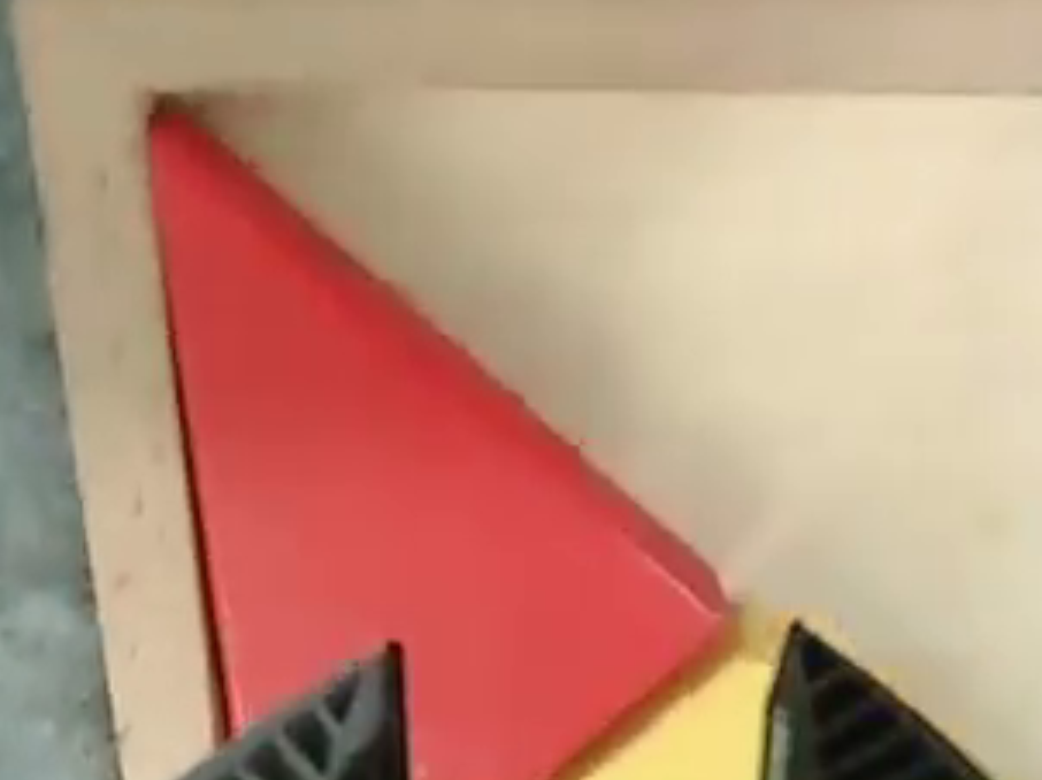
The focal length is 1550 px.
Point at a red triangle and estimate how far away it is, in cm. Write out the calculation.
Position in the image: (384, 498)
Endpoints: (213, 631), (459, 351)
Size in the image = √((459 − 213)² + (631 − 351)²) = 373 px
Physical size ≈ 3.8 cm
Distance = focal length × physical size / size in the image = 1550 × 3.8 / 373 = 15.8 cm
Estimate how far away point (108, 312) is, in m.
0.142
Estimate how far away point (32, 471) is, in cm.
15.6
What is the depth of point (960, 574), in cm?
16.2
